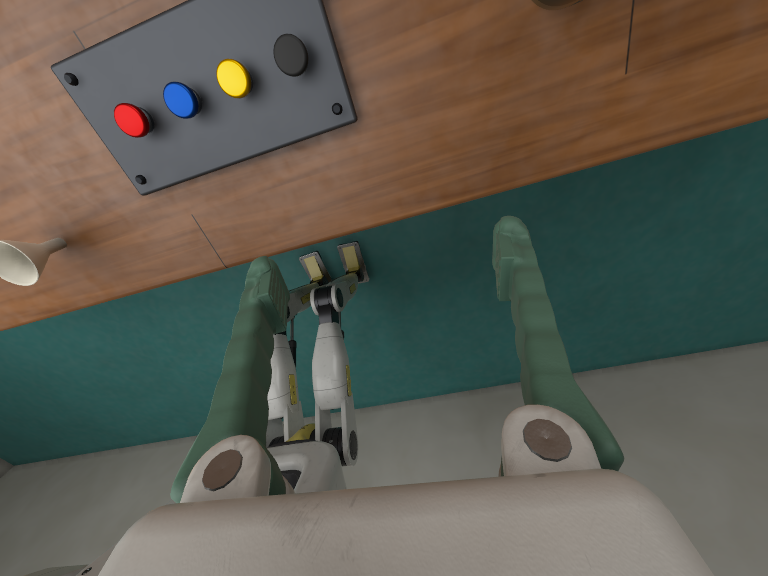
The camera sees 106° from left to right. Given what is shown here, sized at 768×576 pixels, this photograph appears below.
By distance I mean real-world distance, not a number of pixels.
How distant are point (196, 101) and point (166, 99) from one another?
41 millimetres

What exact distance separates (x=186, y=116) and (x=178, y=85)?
0.038 meters

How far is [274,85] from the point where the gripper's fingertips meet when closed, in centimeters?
41.9

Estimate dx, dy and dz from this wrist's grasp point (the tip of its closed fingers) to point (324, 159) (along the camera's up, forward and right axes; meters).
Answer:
(0.204, 0.325, -0.103)

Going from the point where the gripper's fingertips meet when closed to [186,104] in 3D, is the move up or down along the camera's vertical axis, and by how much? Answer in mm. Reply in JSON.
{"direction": "up", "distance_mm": 252}

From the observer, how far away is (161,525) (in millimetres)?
54

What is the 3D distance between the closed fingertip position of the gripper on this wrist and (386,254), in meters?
1.277

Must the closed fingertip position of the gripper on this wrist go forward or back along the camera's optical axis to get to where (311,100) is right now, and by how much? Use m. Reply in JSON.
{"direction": "forward", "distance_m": 0.268}

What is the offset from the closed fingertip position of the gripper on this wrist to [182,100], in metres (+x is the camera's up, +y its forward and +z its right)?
(0.257, 0.249, -0.294)

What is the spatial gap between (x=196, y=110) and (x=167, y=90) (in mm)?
40

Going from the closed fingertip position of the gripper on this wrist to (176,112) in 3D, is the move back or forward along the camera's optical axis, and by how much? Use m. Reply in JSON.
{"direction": "forward", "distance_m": 0.257}

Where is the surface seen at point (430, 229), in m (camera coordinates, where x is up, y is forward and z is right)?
(0.275, 1.370, 0.218)

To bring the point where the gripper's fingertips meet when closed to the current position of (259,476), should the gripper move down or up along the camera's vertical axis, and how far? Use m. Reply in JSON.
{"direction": "down", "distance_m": 0.061}

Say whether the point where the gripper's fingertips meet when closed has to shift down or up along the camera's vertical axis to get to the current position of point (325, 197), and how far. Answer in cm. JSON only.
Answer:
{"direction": "up", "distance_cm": 14.9}

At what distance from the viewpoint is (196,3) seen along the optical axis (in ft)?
1.281

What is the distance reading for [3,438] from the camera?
7.965 feet

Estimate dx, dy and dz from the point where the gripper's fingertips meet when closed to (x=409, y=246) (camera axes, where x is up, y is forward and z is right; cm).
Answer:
(18.5, 124.2, 12.4)

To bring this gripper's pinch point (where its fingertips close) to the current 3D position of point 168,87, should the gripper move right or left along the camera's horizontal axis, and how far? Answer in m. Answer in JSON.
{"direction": "left", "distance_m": 0.309}

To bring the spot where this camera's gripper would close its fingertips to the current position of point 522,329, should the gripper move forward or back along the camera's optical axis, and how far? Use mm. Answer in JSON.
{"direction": "back", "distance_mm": 75}

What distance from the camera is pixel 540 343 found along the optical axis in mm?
89
